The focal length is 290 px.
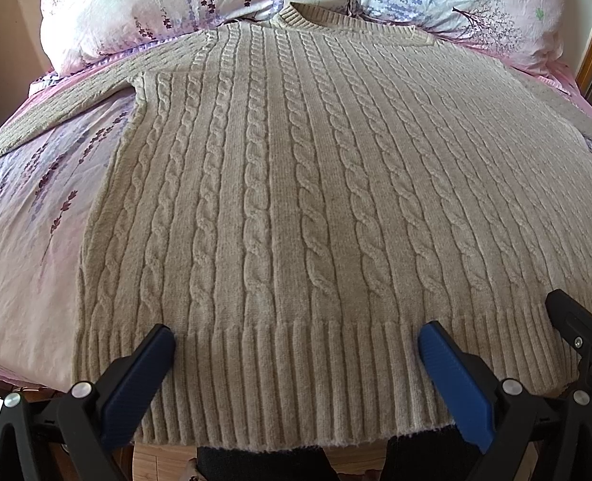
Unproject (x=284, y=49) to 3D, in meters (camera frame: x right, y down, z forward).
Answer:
(-0.013, -0.209, 0.270)

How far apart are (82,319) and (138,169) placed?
0.325 ft

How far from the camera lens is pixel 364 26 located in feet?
1.107

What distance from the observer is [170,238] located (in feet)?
0.438

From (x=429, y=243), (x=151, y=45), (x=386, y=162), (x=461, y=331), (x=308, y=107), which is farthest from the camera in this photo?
(x=151, y=45)

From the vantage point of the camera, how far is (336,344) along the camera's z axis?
0.105m

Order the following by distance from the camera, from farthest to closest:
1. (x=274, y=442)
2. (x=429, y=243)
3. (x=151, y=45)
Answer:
(x=151, y=45) → (x=429, y=243) → (x=274, y=442)

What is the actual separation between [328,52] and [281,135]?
6.92 inches

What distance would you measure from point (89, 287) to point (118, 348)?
0.115 feet

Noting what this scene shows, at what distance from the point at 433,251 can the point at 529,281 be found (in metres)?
0.062

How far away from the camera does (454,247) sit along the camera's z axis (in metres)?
0.131

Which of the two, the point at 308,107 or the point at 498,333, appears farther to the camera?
the point at 308,107

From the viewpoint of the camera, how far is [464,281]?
120mm

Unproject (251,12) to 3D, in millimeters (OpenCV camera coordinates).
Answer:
(-63, -323, 317)

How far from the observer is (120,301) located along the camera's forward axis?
0.114 m

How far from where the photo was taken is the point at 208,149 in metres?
0.168

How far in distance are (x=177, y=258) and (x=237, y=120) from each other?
0.336 feet

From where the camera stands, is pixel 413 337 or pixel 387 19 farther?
pixel 387 19

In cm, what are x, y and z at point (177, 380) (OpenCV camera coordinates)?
(-4.7, 5.5, 9.8)

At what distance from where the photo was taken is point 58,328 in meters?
0.112

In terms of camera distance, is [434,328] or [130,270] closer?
[434,328]

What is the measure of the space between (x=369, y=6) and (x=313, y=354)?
1.535 feet

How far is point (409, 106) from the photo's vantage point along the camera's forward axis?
20.3 cm
